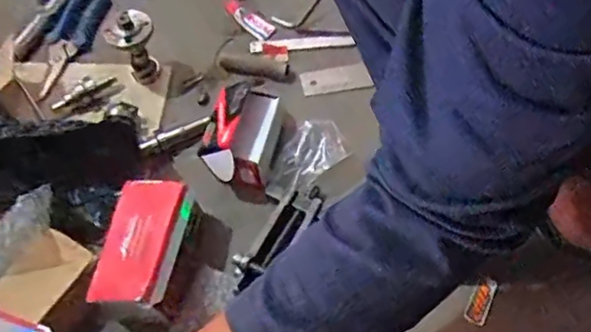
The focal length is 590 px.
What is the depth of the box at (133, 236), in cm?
55.7
